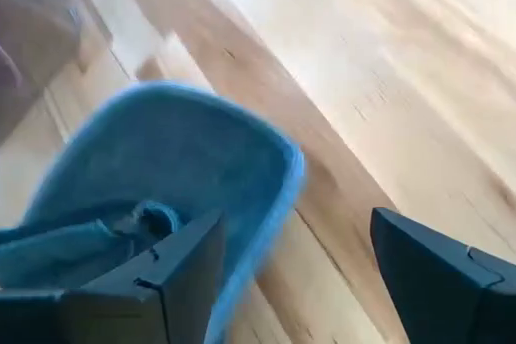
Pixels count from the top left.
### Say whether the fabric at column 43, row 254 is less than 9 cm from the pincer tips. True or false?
false

